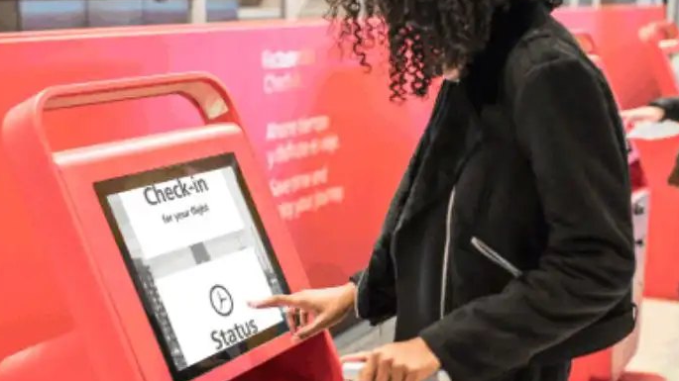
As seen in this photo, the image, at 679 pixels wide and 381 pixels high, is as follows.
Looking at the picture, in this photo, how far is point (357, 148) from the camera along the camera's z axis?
3.10 metres

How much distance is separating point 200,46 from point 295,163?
0.58 meters

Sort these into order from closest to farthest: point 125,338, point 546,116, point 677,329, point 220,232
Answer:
1. point 546,116
2. point 125,338
3. point 220,232
4. point 677,329

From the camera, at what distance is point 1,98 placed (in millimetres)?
1771

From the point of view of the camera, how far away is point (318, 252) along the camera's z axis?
2.97 metres

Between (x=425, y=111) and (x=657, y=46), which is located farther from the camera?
(x=657, y=46)

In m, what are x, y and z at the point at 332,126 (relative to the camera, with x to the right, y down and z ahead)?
(-0.02, -0.19, 2.97)

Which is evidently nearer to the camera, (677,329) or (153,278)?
(153,278)

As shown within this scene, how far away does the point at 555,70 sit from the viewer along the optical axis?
1223 millimetres

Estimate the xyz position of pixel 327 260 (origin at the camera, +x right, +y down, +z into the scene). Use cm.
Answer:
(-4, 21, 303)

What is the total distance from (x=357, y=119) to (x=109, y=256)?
169cm

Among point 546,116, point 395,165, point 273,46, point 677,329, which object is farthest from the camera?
point 677,329

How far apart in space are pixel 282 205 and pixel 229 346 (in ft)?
3.69

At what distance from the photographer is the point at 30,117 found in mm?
1449

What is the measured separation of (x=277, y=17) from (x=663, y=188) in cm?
242

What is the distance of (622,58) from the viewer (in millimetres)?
5246

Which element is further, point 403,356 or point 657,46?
point 657,46

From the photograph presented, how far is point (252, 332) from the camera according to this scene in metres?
1.69

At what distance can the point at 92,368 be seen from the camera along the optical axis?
57.8 inches

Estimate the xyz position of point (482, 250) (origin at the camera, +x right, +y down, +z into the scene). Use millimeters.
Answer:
(189, 80, 1317)

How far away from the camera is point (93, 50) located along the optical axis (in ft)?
6.38

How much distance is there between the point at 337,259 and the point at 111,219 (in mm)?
1624

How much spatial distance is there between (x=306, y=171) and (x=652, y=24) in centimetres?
305
